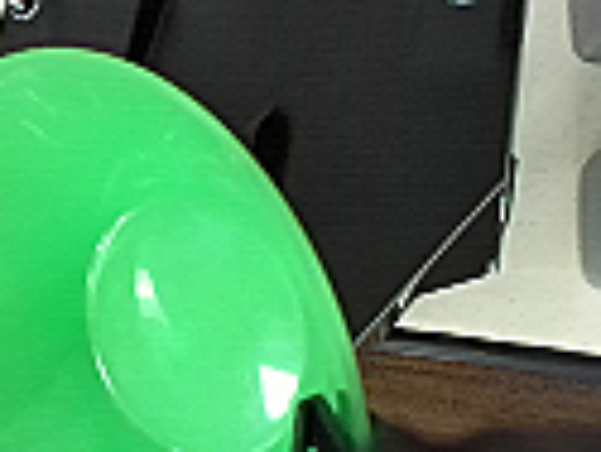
1. Guess how far the point at <286, 113> is from the lens. [millimetres] Leave out the unit.
429
2. distance from camera to the point at <463, 117>, in millimetres? Leave out the unit.
396
3. Depth to the point at <574, 358>, please. [millimetres] Leave out the unit.
643
4. In this picture, how far from the camera is the point at <50, 165>, in millimetres? Leave out the unit.
161
5. I need to know: is the point at <540, 415> nearer the camera than the point at <84, 36> is? Yes or no?
No
6. Say the depth of the point at <218, 55>. [millimetres] Leave out the unit.
508
